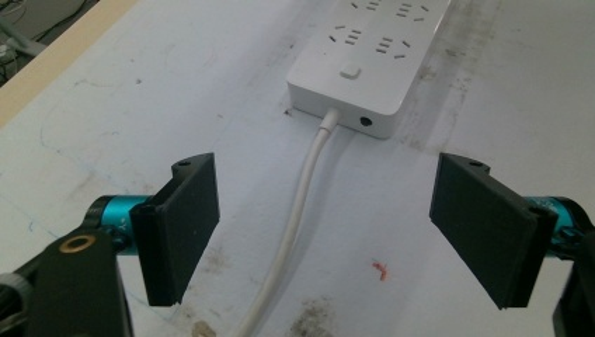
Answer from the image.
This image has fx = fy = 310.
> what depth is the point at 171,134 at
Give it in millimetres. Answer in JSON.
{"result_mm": 255}
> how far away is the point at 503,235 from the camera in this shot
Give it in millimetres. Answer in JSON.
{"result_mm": 75}
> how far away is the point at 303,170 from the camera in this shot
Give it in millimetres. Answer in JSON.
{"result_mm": 214}
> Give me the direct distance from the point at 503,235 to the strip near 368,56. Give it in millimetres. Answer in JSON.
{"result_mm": 178}
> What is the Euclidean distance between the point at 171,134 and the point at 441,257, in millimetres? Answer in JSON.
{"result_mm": 221}
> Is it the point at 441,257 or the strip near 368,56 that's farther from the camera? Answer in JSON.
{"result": "strip near 368,56"}
